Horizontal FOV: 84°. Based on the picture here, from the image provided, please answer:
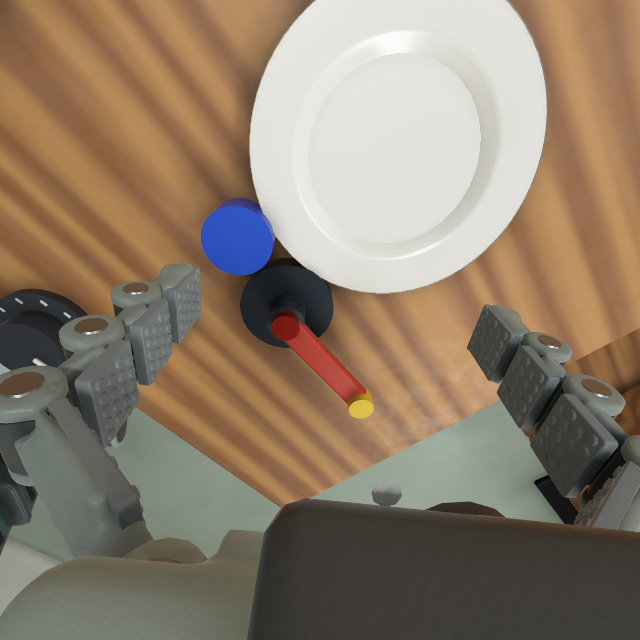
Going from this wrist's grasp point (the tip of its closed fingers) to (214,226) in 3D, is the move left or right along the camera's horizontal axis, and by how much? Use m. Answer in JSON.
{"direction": "left", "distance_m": 0.104}

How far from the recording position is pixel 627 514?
68 mm

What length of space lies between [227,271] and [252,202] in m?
0.070

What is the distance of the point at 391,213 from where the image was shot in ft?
1.148

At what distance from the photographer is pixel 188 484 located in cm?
171.8

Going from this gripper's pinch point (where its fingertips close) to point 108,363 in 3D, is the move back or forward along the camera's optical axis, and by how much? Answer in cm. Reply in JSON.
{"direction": "back", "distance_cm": 6.4}

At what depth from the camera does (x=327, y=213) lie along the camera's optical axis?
347 millimetres

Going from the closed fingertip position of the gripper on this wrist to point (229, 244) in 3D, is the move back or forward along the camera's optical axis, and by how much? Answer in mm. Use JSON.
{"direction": "forward", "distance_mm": 180}

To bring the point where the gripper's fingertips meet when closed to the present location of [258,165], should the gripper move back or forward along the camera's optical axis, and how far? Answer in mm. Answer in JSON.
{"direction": "forward", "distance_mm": 163}

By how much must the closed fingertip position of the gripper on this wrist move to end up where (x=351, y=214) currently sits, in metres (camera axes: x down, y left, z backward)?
(-0.099, -0.022, -0.200)

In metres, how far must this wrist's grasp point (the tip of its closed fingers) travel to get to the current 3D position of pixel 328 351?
0.225

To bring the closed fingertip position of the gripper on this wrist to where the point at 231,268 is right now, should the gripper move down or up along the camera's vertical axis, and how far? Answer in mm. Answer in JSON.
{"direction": "up", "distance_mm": 45}

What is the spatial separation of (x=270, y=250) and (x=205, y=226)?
0.202ft

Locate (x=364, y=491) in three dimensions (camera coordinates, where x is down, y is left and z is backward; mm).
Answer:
(870, -226, -1796)

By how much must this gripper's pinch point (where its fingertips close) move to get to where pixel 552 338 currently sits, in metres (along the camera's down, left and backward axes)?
(0.011, -0.073, 0.025)

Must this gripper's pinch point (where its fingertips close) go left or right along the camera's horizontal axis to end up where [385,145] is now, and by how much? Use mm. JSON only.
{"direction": "right", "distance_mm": 51}

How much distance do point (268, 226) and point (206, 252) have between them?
6.4 centimetres

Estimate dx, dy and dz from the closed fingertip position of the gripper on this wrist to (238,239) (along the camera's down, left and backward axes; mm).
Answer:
(-69, 84, -178)

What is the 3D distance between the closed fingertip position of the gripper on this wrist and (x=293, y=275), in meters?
0.218

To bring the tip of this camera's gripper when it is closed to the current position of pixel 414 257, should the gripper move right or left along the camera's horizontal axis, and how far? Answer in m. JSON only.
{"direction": "right", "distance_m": 0.088}
